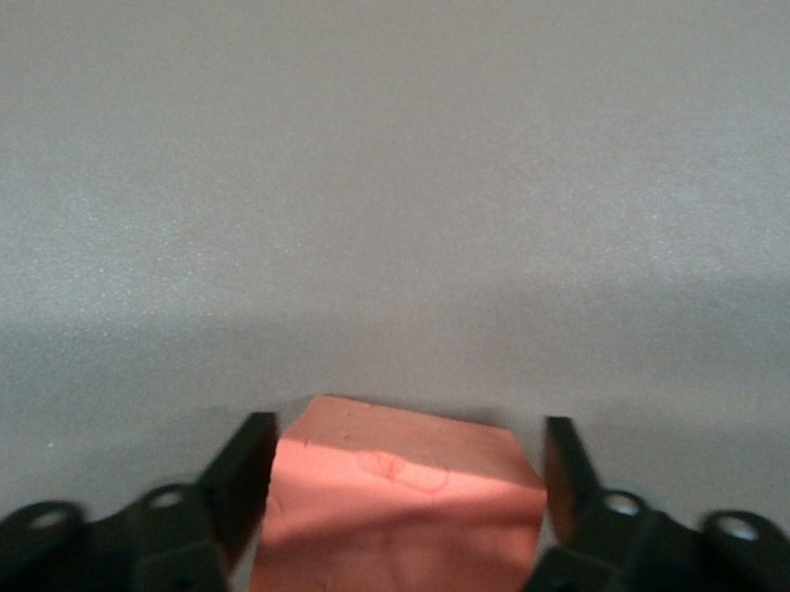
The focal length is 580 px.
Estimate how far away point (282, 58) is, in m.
0.188
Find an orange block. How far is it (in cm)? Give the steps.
Position in the image: (391, 499)
Edge pixels: (271, 489), (537, 539)
Apparent span = √((537 − 271)² + (539 − 489)²) = 271 px
Real span ≈ 5.7 cm
Distance from the camera = focal length × real span / apparent span = 580 × 5.7 / 271 = 12.2 cm
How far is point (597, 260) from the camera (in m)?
0.185
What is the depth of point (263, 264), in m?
0.182
